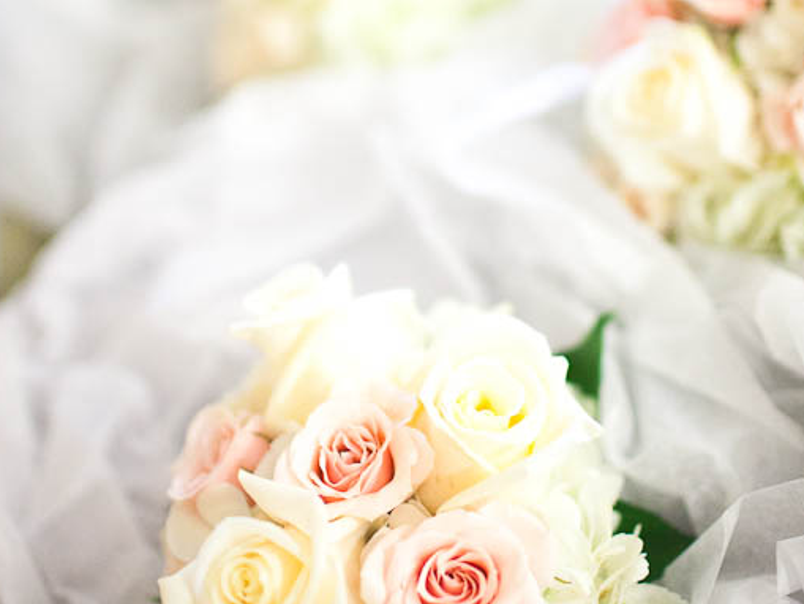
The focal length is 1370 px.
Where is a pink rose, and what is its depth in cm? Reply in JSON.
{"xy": [460, 585], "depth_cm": 46.4}
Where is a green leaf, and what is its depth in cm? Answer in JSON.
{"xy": [588, 359], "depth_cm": 59.4}
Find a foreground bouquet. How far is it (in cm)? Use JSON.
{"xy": [389, 562], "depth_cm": 47.0}
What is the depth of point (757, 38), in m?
0.61
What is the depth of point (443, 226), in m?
0.71
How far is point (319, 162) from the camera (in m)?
0.80
